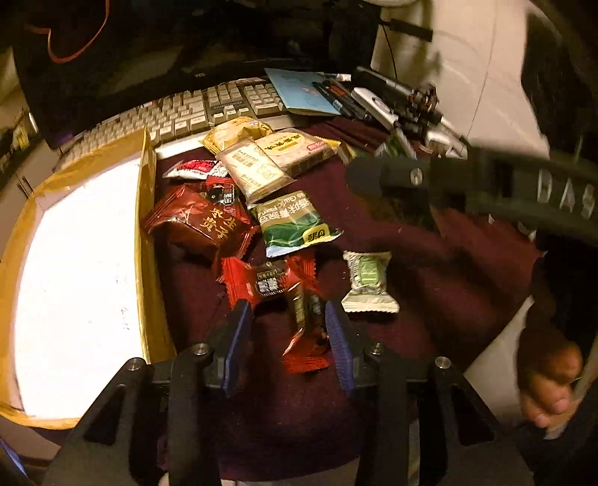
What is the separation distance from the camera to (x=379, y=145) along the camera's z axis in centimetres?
25.6

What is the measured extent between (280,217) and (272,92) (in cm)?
28.9

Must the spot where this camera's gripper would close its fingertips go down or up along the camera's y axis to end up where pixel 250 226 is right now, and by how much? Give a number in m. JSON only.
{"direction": "up", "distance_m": 0.049}

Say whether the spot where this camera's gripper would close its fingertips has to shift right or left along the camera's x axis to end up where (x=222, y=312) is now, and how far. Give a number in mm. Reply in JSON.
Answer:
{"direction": "left", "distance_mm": 42}

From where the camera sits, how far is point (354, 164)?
0.327ft

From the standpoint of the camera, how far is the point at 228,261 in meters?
0.13

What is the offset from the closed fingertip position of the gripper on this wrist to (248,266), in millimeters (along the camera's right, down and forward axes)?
(-23, -22, 4)

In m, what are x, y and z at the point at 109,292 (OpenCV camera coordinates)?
(-0.142, 0.038, 0.139)

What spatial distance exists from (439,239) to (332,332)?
146 mm

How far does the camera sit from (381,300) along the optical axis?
121mm

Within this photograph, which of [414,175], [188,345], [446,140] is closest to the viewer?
[414,175]

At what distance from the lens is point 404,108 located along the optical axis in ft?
0.90

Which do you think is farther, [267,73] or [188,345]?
[267,73]

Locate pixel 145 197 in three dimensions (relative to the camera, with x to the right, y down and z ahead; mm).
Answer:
(-118, -39, 161)

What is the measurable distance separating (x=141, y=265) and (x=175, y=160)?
19.1cm

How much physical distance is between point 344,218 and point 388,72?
409 mm

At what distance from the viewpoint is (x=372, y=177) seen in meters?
0.09

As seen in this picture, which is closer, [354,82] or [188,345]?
[188,345]

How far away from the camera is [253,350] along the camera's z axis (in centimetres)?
12.5

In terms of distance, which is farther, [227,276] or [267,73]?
[267,73]

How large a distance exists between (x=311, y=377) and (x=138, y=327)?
0.12m

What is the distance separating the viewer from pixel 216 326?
0.13 meters

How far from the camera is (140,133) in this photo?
0.761ft

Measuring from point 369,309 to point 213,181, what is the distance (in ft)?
0.54

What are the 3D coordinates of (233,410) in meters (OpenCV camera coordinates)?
(-0.030, 0.092, 0.102)

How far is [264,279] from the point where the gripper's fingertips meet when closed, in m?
0.02

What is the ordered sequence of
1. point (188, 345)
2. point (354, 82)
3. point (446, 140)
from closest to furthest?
1. point (188, 345)
2. point (446, 140)
3. point (354, 82)
